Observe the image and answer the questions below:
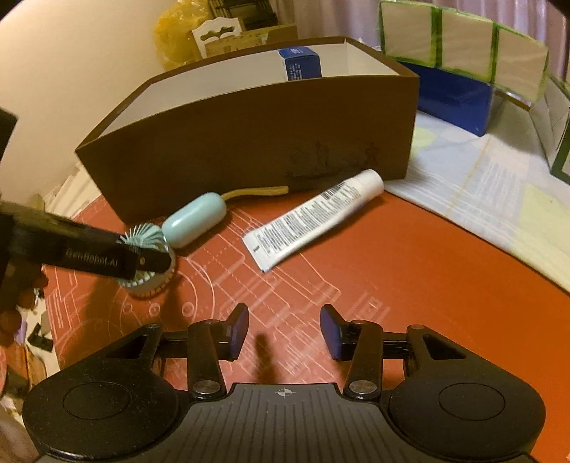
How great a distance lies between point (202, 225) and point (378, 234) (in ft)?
0.527

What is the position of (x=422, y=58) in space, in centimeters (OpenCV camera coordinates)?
(19.4, -26.5, 26.8)

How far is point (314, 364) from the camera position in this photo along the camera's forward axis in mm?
167

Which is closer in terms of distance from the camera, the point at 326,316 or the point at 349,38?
the point at 326,316

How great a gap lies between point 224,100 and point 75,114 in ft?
5.031

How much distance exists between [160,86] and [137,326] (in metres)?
0.391

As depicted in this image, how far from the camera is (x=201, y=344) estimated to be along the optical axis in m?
0.079

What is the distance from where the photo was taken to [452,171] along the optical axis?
0.258 meters

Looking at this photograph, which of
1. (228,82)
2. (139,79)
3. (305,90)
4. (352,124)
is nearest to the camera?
(305,90)

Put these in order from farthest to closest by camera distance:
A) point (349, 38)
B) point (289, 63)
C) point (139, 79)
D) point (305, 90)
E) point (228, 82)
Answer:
1. point (139, 79)
2. point (228, 82)
3. point (349, 38)
4. point (289, 63)
5. point (305, 90)

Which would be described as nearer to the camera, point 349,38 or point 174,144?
point 174,144

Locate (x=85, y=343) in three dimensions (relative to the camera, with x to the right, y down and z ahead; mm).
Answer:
(-196, 95, 195)

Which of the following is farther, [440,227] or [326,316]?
[440,227]

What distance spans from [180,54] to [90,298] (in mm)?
1502

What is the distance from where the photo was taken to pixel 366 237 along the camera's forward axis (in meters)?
0.226

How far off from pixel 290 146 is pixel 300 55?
0.117 m

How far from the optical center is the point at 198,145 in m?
0.220

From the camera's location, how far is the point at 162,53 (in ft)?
3.724

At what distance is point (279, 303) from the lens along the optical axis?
200 mm

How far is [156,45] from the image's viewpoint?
3.596ft

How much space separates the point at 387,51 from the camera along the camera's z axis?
0.290 metres

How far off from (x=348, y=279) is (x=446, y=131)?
0.943 ft

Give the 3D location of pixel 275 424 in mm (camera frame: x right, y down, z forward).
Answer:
(-2, 37, 47)
